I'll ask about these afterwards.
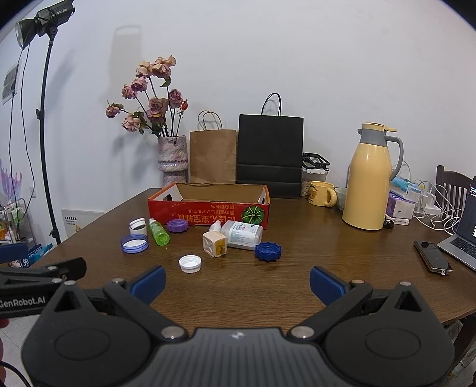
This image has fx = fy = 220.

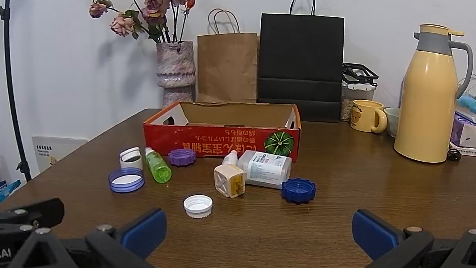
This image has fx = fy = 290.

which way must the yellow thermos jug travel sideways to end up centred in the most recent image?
left
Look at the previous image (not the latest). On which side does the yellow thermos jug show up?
right
